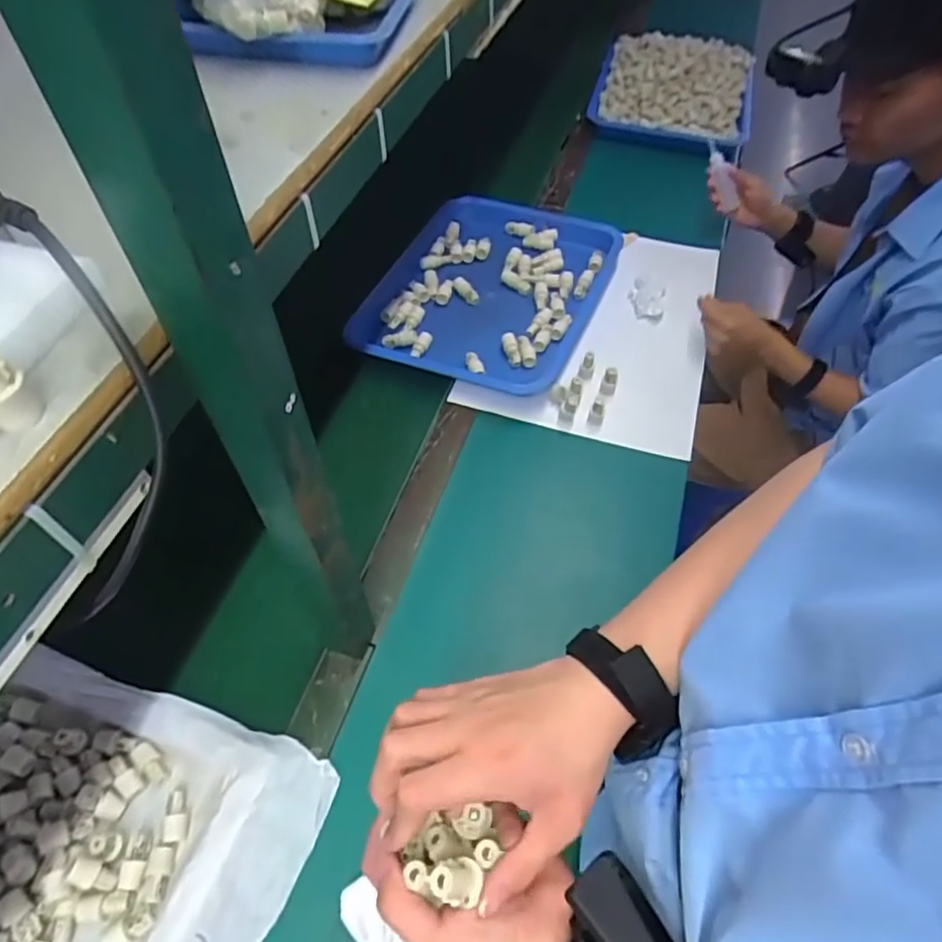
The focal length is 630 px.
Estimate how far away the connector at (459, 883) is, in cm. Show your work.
Edges: (426, 881), (484, 881)
True span ≈ 3.0 cm
Apparent span = 484 - 426 = 58 px
Depth = focal length × true span / apparent span = 630 × 3.0 / 58 = 32.6 cm
